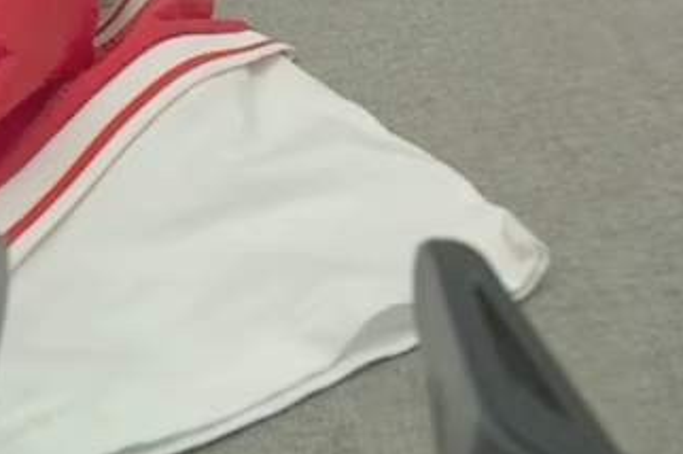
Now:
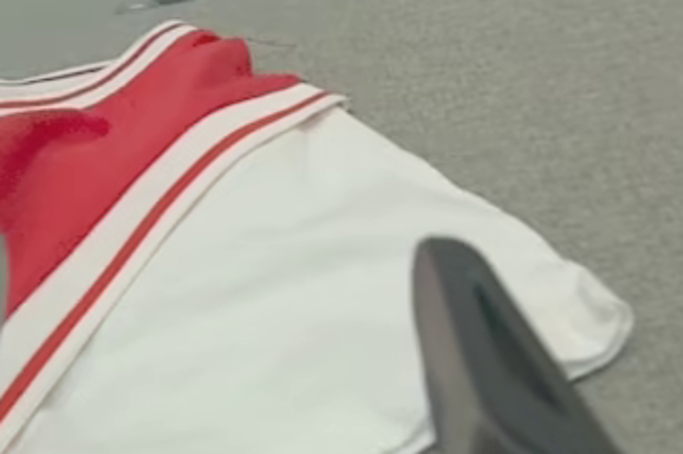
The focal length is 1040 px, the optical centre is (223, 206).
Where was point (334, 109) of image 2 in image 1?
[278, 56]
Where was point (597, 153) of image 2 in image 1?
[526, 104]
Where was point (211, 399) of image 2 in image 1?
[147, 326]
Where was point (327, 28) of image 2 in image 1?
out of view
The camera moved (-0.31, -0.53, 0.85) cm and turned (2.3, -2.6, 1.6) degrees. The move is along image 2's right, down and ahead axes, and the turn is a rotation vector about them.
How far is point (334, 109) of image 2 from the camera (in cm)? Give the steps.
Match in image 1: (278, 56)
Lens distortion: small
With the camera's turn undone = (278, 56) rotated by (-2.3, 2.6, -1.6) degrees = (321, 96)
Parallax in x = 321 − 334 = -13 px
Pixels from centre = 321 − 223 = 98 px
Depth = (focal length × move right − pixels from centre × move ahead) / parallax = (1040 × (-0.31) − 98 × 0.85) / (-13) = (-322.4 − 83.3) / (-13) = -405.7 / (-13) = 31.2 cm
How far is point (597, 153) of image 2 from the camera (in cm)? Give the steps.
Match in image 1: (526, 104)
Lens distortion: small
With the camera's turn undone = (526, 104) rotated by (-2.3, 2.6, -1.6) degrees = (574, 136)
Parallax in x = 574 − 597 = -23 px
Pixels from centre = 574 − 223 = 351 px
Depth = (focal length × move right − pixels from centre × move ahead) / parallax = (1040 × (-0.31) − 351 × 0.85) / (-23) = (-322.4 − 298.35) / (-23) = -620.75 / (-23) = 27.0 cm
